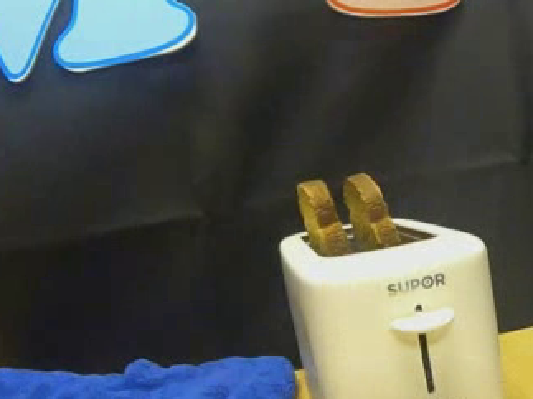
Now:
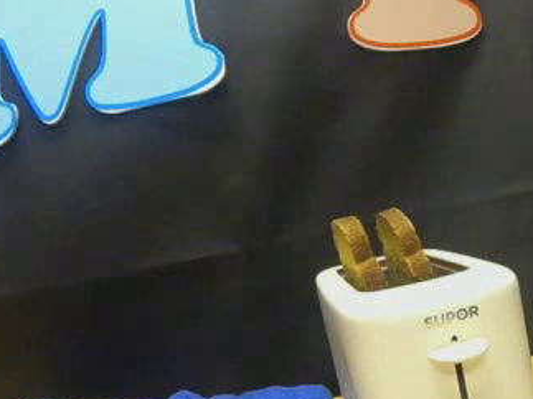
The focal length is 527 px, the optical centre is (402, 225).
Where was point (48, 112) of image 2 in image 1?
[15, 71]
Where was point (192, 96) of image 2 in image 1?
[161, 55]
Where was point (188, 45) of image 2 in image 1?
[161, 4]
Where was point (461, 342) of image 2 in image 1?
[425, 311]
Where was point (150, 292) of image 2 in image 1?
[110, 258]
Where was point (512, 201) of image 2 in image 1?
[484, 174]
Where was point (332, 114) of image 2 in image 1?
[304, 80]
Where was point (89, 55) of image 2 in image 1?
[60, 14]
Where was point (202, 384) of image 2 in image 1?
[159, 353]
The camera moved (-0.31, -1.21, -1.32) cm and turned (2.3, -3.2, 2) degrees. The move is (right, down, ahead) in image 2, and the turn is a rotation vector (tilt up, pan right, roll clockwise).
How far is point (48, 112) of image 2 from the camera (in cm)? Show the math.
In image 1: (15, 71)
Lens distortion: too large to triangulate
Depth by eye: about 43.2 cm
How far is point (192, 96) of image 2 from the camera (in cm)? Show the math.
In image 1: (161, 55)
Lens distortion: too large to triangulate
Depth by eye: about 46.6 cm
